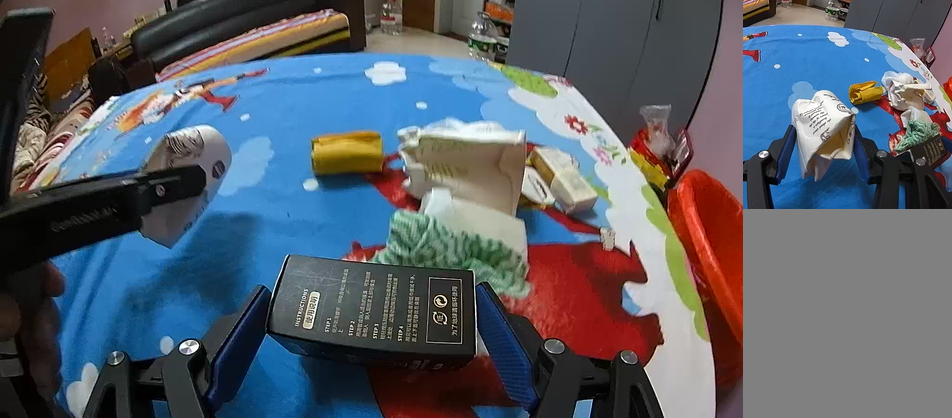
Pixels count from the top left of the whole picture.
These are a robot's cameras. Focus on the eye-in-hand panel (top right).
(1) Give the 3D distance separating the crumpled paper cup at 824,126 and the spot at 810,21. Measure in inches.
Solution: approx. 89.3 in
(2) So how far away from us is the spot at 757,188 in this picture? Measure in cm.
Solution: approx. 4.3 cm
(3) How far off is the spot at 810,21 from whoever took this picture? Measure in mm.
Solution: approx. 1826 mm
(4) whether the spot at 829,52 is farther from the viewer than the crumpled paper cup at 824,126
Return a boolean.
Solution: true
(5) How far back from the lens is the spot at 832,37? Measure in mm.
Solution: approx. 350 mm
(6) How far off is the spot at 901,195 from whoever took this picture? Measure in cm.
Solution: approx. 15.1 cm
